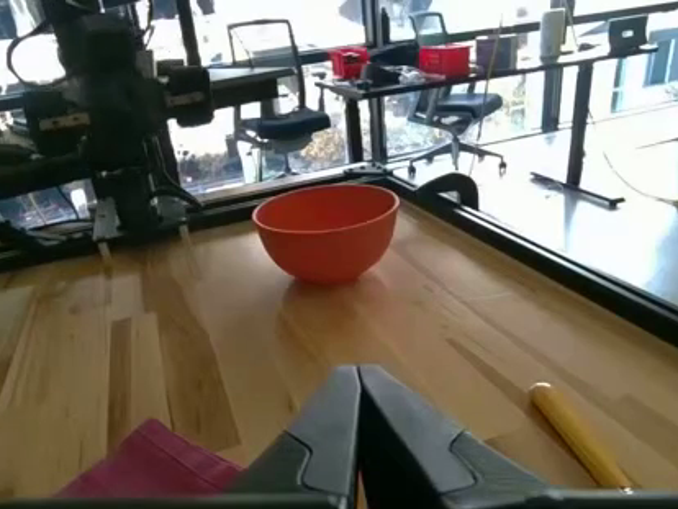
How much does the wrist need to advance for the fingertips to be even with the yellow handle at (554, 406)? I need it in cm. 19.9 cm ahead.
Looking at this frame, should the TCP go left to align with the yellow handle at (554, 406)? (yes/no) no
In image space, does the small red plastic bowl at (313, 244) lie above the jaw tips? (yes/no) Yes.
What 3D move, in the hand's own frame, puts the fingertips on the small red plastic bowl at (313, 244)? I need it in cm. You'd move 0.8 cm to the left, 7.4 cm down and 38.1 cm forward.
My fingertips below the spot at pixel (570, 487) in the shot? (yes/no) No.
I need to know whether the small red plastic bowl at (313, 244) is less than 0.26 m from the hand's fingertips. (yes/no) no
